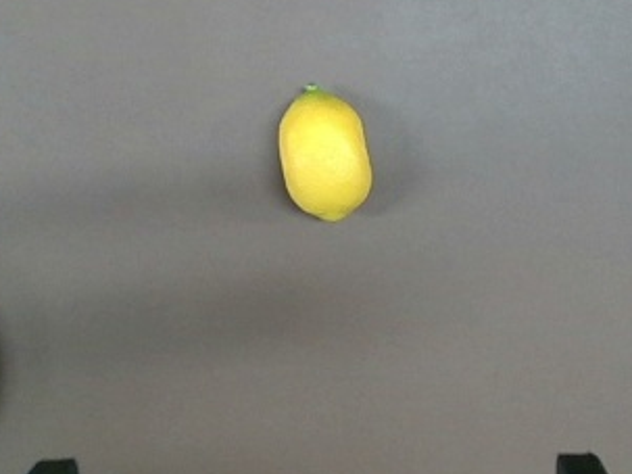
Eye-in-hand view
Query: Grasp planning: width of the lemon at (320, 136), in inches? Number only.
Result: 2.2
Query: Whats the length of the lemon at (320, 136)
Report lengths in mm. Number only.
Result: 89
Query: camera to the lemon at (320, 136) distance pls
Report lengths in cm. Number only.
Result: 51.3
